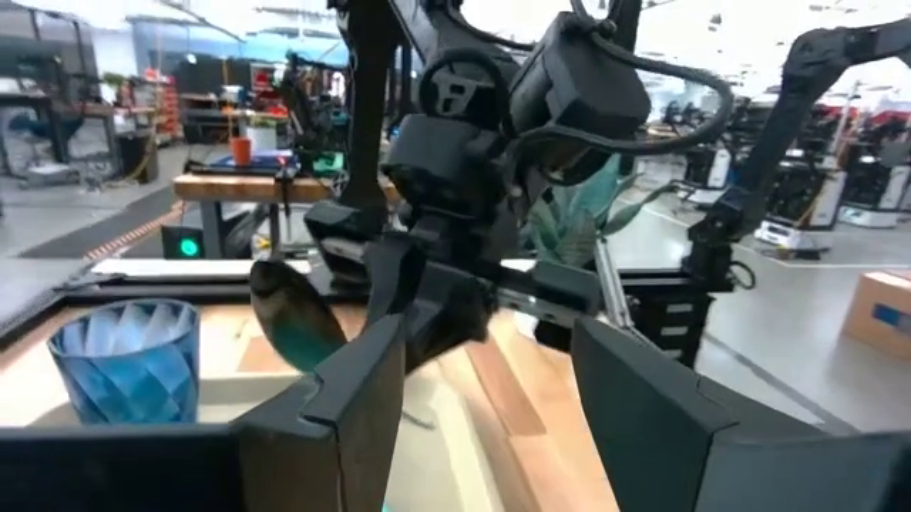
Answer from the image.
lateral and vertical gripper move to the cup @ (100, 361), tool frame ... 23.8 cm left and 10.4 cm down
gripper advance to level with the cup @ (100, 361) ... 15.2 cm
